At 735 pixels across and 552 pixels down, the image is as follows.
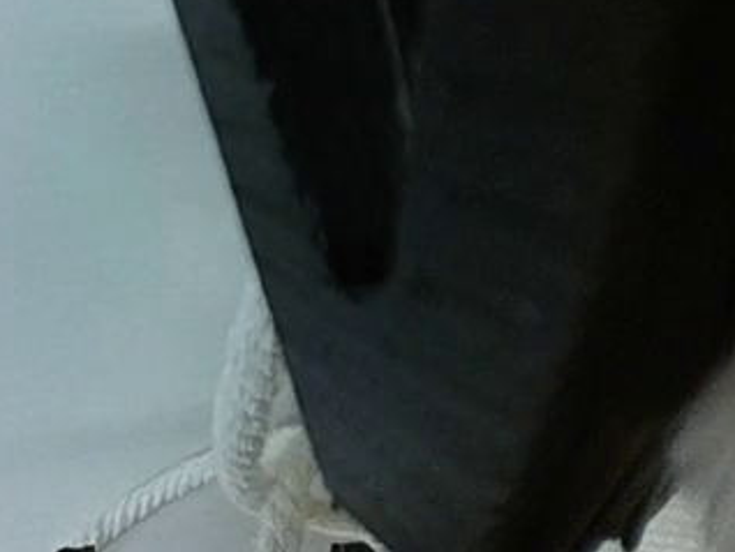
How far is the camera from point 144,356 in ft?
0.628

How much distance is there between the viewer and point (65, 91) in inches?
8.00

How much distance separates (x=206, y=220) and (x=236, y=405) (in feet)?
0.165

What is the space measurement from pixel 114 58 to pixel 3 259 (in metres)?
0.068

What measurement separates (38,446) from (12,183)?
0.069 metres

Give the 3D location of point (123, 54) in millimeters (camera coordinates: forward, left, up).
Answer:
(213, 69, 63)

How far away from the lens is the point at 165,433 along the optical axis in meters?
0.188

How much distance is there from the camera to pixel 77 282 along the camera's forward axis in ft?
0.623

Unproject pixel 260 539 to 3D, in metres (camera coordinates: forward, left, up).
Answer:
(0.189, 0.025, -0.066)

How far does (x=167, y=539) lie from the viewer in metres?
0.181

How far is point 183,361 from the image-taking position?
19.5cm

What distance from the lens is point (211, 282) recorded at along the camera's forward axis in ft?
0.669

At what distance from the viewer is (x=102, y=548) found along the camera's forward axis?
0.174 meters

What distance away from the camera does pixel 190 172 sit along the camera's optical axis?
0.211 m

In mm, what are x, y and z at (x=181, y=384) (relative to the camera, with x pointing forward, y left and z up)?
(193, 46, -28)
